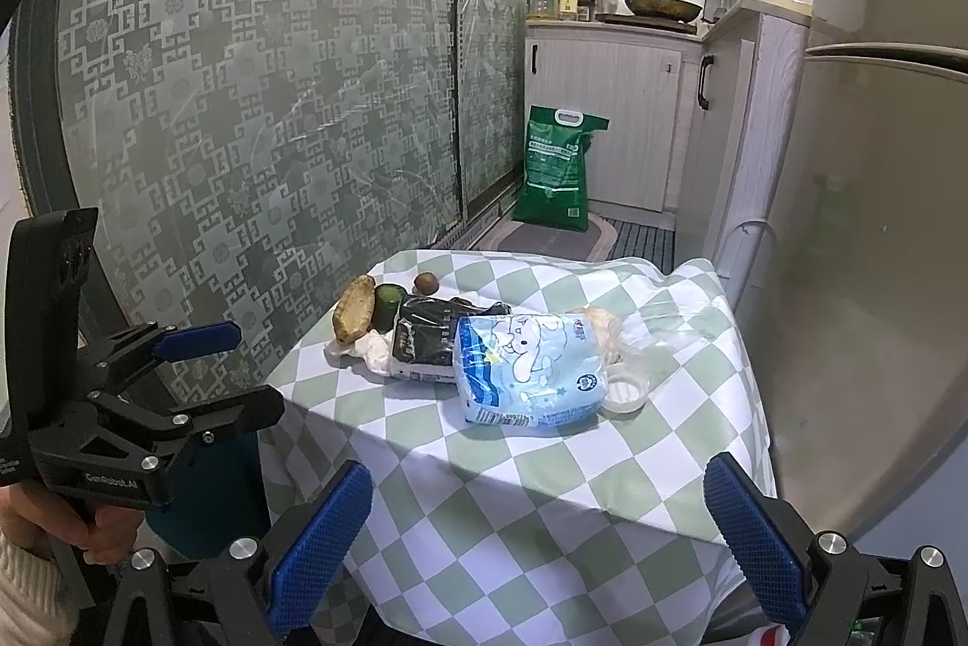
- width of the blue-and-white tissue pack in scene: 7.8 cm
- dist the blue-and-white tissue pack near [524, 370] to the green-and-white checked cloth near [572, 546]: 9.3 cm
